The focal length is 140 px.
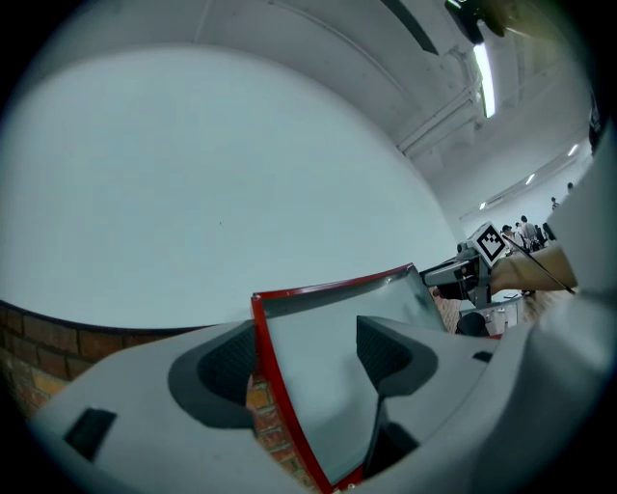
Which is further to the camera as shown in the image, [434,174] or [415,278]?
[434,174]

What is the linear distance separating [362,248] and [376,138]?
41.42 inches

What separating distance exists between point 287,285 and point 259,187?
0.138 metres

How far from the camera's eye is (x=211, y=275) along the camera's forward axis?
125 mm

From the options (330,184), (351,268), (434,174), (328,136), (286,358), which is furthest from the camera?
(434,174)

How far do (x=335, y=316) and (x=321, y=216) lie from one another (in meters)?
0.153

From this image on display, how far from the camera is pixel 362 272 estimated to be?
240 mm

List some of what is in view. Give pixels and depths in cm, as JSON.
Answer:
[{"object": "white wall", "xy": [194, 146], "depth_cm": 15.4}]

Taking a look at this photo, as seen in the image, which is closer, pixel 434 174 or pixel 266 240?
pixel 266 240

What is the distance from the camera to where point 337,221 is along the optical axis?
25.4 cm

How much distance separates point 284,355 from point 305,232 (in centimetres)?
15.3

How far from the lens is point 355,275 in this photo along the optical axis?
228 mm

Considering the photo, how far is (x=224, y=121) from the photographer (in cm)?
19.9

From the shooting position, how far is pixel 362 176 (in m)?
0.398

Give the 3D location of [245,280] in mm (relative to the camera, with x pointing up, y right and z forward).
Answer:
(-35, -65, 141)

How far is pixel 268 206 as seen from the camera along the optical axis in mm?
188

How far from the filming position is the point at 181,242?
118 mm

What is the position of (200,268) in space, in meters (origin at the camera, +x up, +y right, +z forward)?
(-0.021, -0.105, 0.121)
